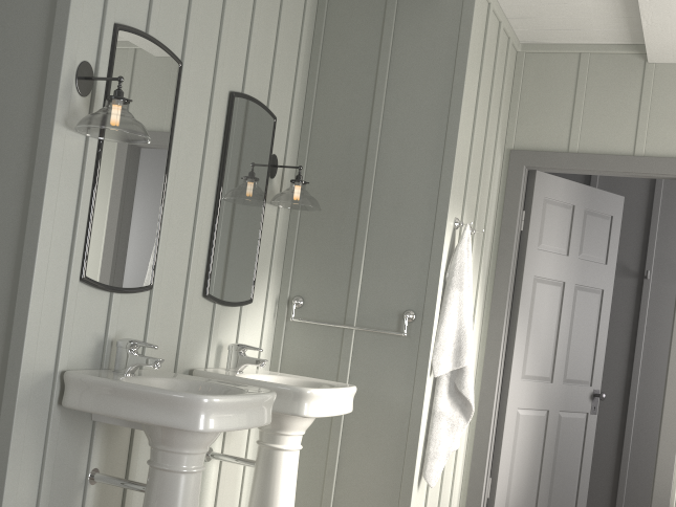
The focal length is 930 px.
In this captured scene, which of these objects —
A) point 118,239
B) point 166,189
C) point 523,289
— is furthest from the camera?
point 523,289

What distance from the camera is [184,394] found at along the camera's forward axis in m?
2.69

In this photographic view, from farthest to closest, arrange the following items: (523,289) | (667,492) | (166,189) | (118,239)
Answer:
1. (523,289)
2. (667,492)
3. (166,189)
4. (118,239)

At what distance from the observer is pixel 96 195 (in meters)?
2.95

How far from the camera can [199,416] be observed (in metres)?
2.69

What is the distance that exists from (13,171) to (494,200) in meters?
2.86

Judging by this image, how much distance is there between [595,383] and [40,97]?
381 cm

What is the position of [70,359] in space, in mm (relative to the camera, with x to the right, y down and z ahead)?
(-857, 341, 2926)

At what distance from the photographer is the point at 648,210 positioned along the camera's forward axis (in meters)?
6.07

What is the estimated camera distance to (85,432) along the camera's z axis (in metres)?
3.03

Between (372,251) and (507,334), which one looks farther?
(507,334)

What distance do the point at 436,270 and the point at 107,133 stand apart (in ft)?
5.68

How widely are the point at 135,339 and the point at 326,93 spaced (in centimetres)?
180

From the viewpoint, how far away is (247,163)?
12.8 feet

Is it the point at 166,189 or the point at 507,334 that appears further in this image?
the point at 507,334

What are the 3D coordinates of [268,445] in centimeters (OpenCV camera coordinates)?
(-28, 76, 364)

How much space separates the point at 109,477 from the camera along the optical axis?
3047mm

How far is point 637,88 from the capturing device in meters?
4.90

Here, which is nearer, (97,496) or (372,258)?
(97,496)

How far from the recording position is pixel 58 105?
2753 mm

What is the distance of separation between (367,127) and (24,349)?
2109 millimetres

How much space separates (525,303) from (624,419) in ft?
4.82

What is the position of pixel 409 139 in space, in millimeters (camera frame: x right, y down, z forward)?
(321, -512, 4227)
